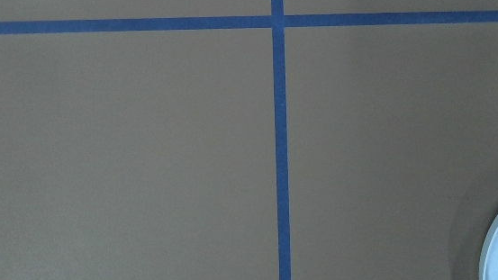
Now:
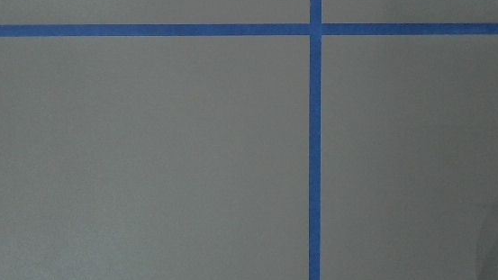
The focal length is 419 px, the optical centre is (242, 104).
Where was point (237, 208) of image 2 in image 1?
[201, 211]
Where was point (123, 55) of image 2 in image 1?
[73, 53]
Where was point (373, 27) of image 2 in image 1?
[337, 17]
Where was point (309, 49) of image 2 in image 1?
[271, 42]
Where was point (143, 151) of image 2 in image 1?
[99, 155]
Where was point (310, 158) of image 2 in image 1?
[276, 155]
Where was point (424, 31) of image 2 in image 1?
[389, 21]
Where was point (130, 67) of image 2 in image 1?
[81, 66]
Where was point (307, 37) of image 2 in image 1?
[269, 30]
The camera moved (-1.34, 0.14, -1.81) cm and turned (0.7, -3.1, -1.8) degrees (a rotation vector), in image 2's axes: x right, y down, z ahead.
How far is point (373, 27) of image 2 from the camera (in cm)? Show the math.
In image 1: (337, 17)
Lens distortion: small
Corrected for the turn = (337, 17) rotated by (-0.7, 3.1, 1.8) degrees = (364, 25)
Parallax in x = 364 - 373 = -9 px, too small to triangulate
Estimated depth ≈ 35.8 cm
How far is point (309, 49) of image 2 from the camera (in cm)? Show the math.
In image 1: (271, 42)
Lens distortion: small
Corrected for the turn = (271, 42) rotated by (-0.7, 3.1, 1.8) degrees = (296, 48)
Parallax in x = 296 - 309 = -13 px
Pixels from centre = 296 - 242 = 54 px
Depth = (focal length * move right - pixels from centre * move ahead) / parallax = (419 * (-1.34) - 54 * (-1.81)) / (-13) = (-561.46 - (-97.74)) / (-13) = -463.72 / (-13) = 35.7 cm
